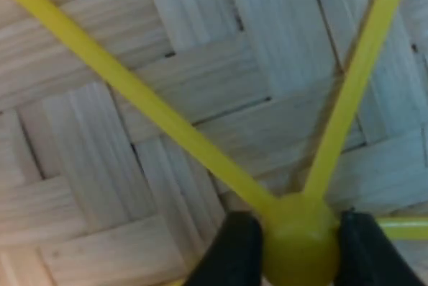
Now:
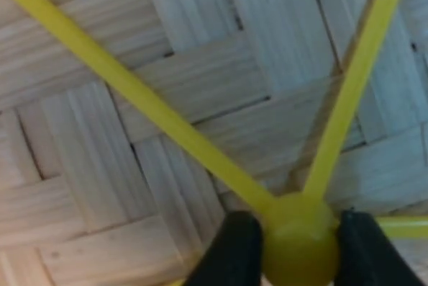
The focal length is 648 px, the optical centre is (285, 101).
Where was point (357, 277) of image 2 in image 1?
on the gripper
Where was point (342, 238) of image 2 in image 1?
on the gripper
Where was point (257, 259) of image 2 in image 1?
on the gripper
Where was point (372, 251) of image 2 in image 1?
on the gripper
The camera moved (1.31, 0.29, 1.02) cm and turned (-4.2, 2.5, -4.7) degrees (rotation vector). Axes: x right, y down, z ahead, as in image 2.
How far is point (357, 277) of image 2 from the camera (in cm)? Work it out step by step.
In image 1: it moves with the camera, so can't triangulate
Depth: about 9.5 cm
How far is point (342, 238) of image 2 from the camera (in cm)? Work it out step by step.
In image 1: it moves with the camera, so can't triangulate
Depth: about 10.7 cm
